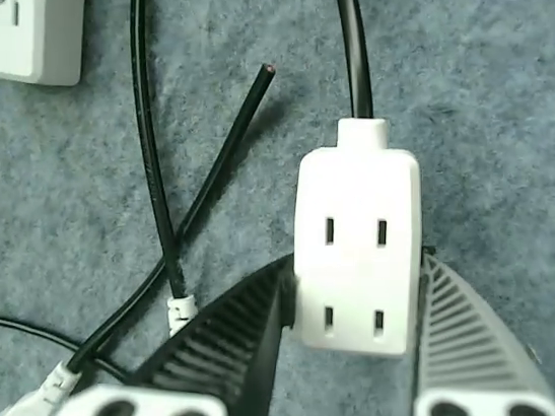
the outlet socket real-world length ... 55 mm.
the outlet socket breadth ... 30 mm.
